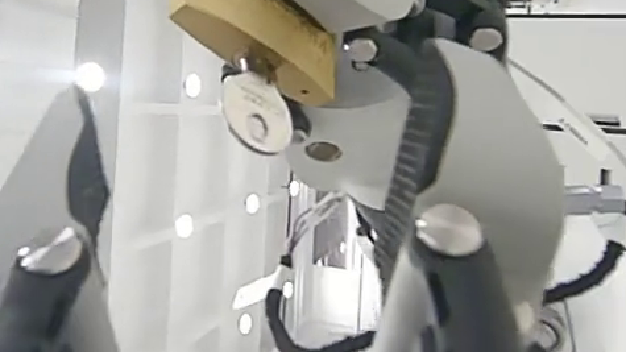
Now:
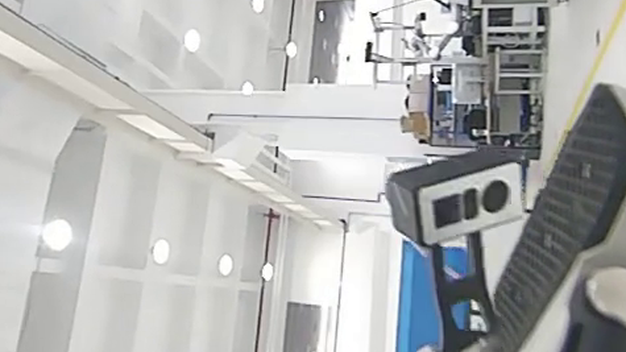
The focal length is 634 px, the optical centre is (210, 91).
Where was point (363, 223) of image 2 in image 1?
hidden
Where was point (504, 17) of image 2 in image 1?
out of view
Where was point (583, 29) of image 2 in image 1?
out of view
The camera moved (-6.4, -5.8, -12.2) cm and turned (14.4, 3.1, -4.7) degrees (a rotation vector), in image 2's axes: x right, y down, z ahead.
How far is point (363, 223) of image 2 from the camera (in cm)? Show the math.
In image 1: hidden, so can't triangulate
Depth ≈ 656.2 cm
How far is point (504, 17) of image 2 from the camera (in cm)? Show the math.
In image 1: out of view, so can't triangulate
Depth ≈ 585.2 cm
